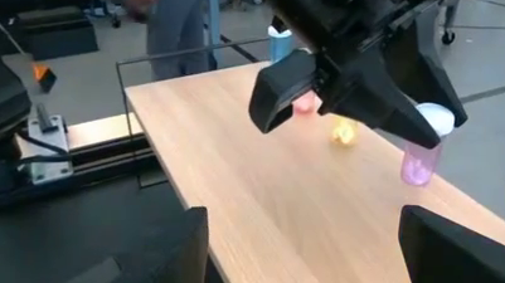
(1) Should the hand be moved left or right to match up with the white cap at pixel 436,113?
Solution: Right, that's it.
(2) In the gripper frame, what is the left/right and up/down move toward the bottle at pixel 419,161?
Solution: The gripper should go 4.0 inches right and 2.1 inches down.
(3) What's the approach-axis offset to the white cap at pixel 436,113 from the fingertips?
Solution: Around 6.5 inches to go.
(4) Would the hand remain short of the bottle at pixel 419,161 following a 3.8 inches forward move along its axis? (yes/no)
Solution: Yes.
